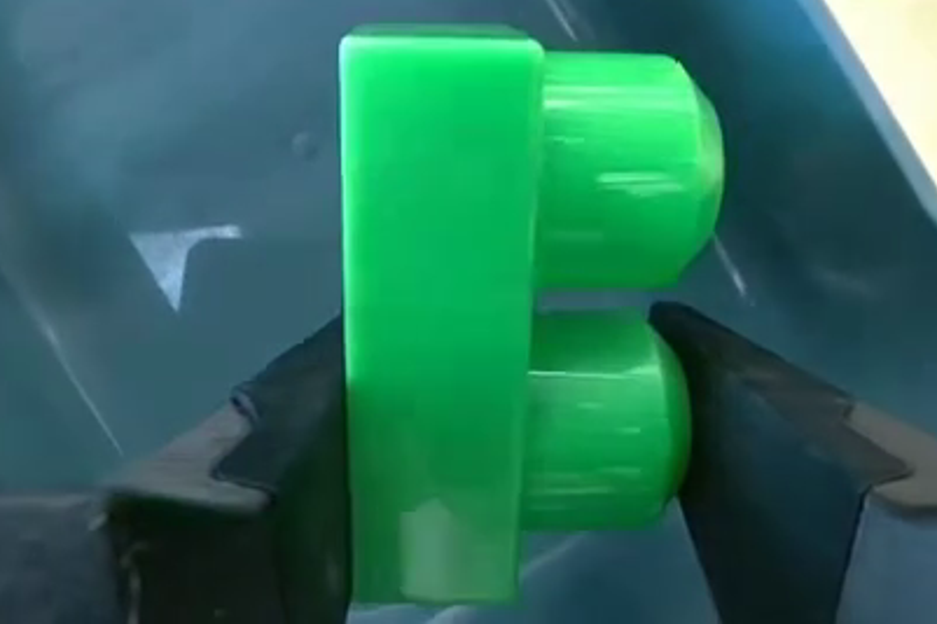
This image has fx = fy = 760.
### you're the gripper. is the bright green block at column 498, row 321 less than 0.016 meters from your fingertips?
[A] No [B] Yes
[A] No

